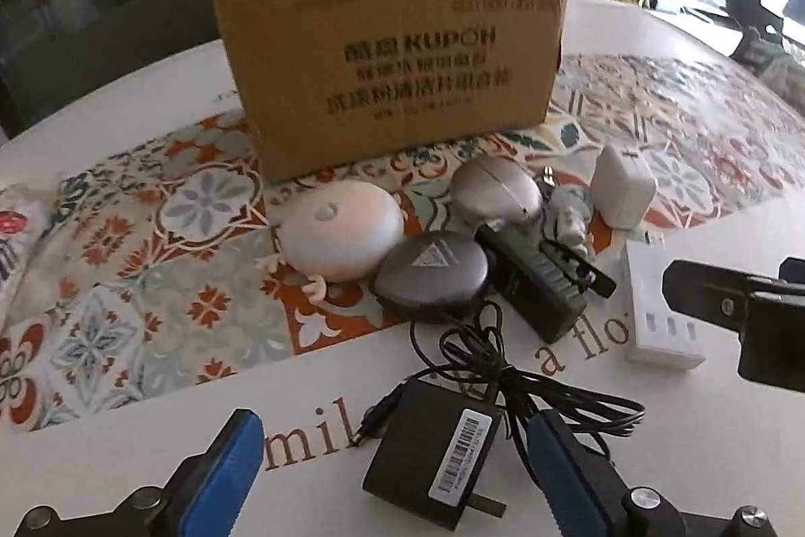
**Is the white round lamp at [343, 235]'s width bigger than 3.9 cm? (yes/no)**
yes

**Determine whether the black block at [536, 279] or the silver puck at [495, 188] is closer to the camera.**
black block

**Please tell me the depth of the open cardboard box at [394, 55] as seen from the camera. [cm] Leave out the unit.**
22.3

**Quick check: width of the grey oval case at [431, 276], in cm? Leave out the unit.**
5.6

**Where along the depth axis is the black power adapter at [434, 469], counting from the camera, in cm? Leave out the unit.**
15.1

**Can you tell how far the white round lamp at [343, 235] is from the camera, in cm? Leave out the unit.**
21.7

